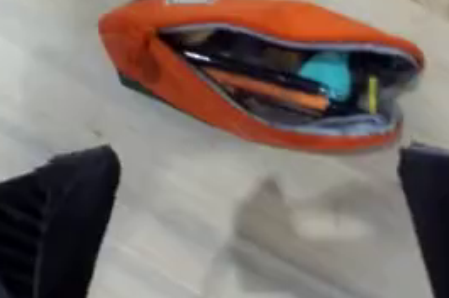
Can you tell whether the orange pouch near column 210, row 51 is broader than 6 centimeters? Yes
